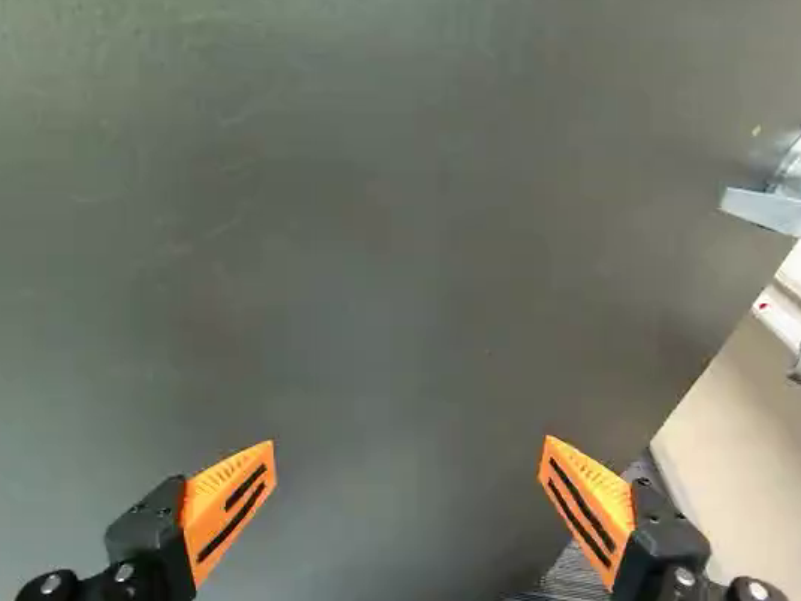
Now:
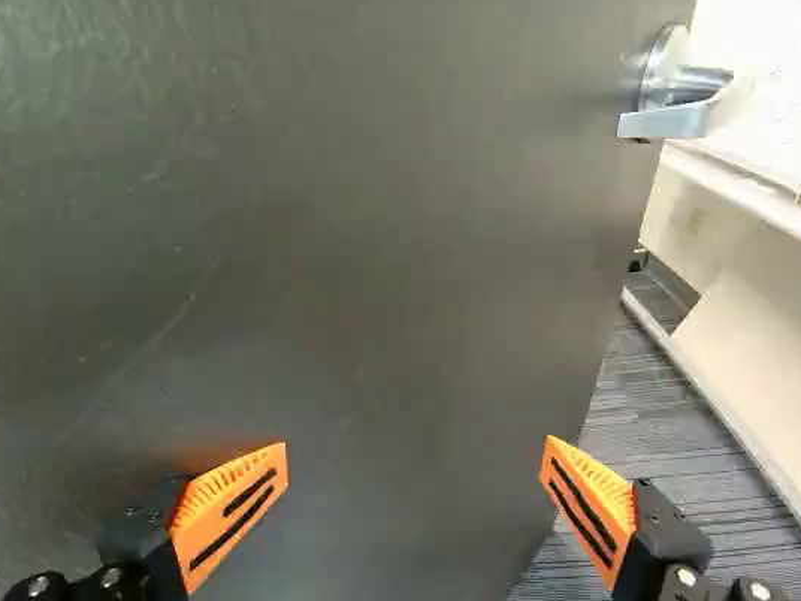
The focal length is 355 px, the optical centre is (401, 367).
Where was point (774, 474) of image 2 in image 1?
[676, 485]
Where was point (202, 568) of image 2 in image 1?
moved
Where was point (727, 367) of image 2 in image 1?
hidden
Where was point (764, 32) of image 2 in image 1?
hidden
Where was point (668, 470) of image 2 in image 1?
hidden
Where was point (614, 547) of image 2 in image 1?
on the gripper
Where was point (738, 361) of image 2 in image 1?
hidden
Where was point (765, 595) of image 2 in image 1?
on the gripper
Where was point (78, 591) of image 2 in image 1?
on the gripper
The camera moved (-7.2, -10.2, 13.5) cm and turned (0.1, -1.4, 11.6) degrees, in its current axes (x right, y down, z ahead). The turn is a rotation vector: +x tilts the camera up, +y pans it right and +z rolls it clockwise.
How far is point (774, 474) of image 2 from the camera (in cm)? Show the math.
In image 1: (676, 485)
Lens distortion: too large to triangulate
Estimated depth: about 92.6 cm
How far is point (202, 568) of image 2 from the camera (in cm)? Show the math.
In image 1: it moved, so can't triangulate
Estimated depth: about 12.9 cm
